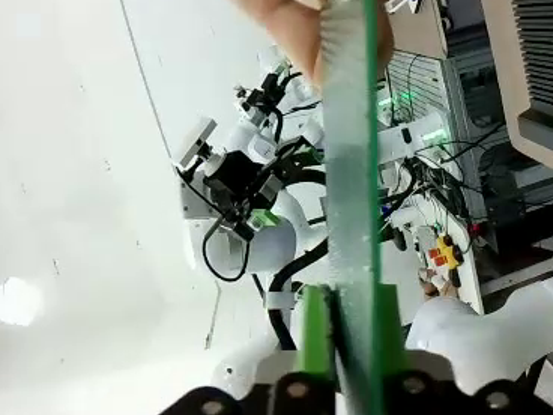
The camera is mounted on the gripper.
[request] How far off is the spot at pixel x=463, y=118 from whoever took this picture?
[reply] Roughly 1.68 m from the viewpoint.
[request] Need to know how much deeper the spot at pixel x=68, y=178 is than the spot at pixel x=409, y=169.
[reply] Approximately 2.64 m.
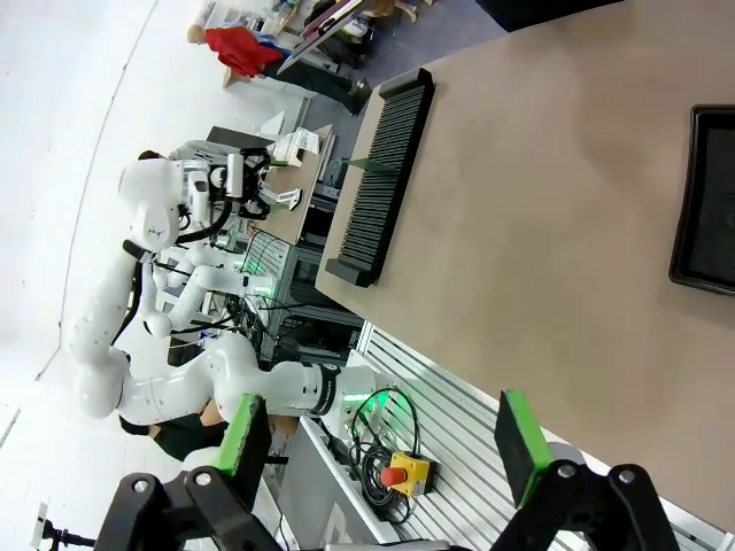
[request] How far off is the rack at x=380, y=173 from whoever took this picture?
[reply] Roughly 0.89 m from the viewpoint.
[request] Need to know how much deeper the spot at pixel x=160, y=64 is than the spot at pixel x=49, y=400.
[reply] Approximately 0.89 m.
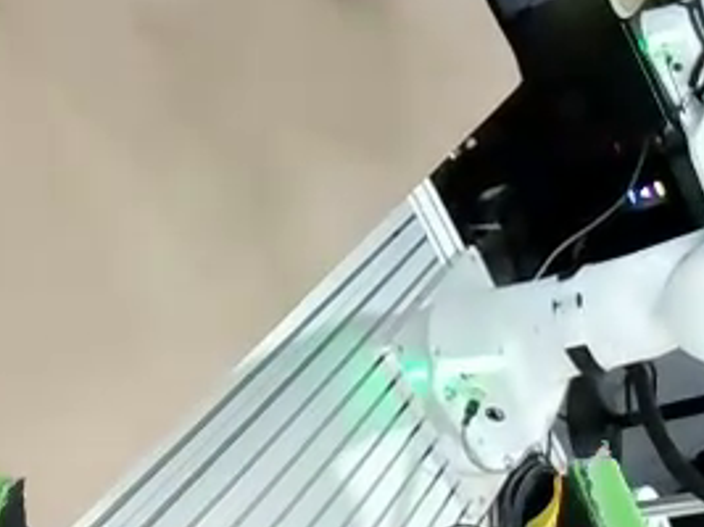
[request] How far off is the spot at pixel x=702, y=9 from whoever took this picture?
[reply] Roughly 1.90 m from the viewpoint.
